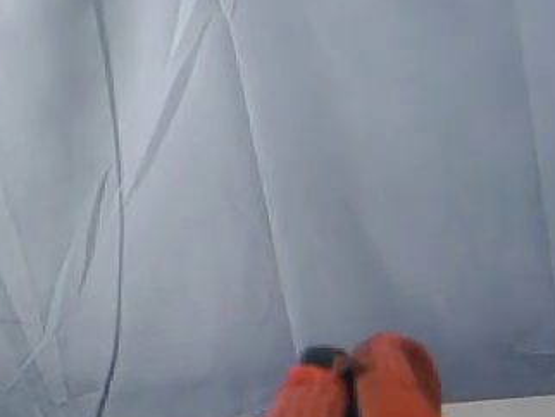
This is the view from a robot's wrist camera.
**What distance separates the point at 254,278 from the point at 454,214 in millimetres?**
186 millimetres.

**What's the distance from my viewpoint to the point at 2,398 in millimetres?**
853 millimetres.

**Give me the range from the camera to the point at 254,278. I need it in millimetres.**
754 millimetres.

